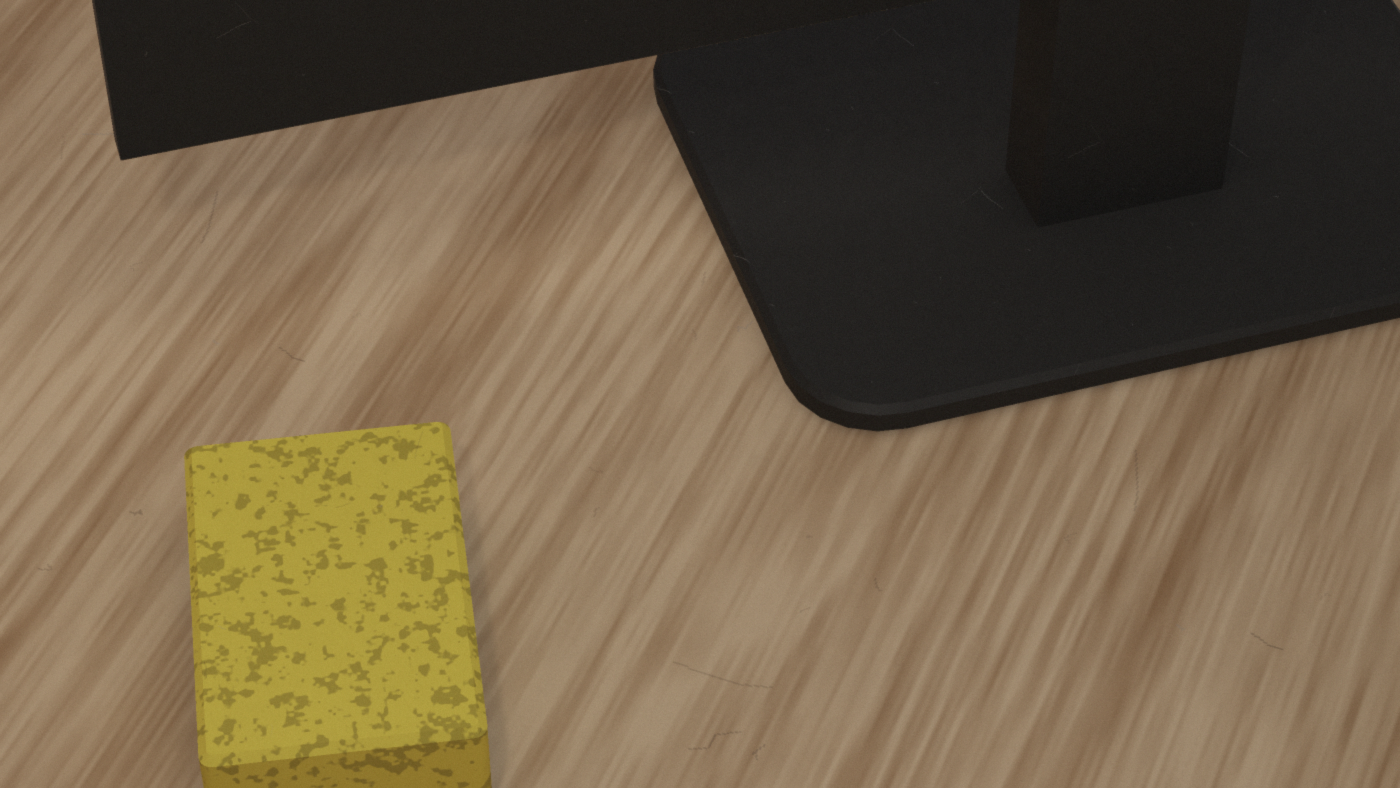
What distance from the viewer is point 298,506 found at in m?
0.820

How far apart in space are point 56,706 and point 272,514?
0.071 m

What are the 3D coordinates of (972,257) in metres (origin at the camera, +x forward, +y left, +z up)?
(0.917, -0.074, 0.037)

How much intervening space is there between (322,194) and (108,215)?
0.197ft

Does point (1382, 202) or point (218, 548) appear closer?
point (218, 548)

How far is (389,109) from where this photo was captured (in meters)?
0.975

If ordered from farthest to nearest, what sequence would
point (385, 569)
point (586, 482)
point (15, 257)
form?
point (15, 257) > point (586, 482) > point (385, 569)

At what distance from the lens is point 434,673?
0.783 meters

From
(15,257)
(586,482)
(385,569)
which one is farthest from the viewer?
(15,257)

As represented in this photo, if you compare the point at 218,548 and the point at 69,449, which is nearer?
the point at 218,548

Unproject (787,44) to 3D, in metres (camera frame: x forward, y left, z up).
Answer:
(0.980, -0.025, 0.102)

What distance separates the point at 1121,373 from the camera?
0.893 m

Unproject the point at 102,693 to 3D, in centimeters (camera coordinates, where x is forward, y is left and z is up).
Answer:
(82.3, 14.6, -7.3)

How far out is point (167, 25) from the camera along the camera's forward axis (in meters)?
0.822

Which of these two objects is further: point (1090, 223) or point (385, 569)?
point (1090, 223)

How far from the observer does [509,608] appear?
2.762ft

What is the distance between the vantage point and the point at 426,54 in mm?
853

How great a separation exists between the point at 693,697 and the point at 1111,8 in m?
0.213

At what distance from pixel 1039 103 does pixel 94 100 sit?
27.8 centimetres

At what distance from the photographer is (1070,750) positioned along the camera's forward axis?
81.0cm

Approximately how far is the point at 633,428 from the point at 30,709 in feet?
0.570

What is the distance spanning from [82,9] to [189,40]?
192 millimetres

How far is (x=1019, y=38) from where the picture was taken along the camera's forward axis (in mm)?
906
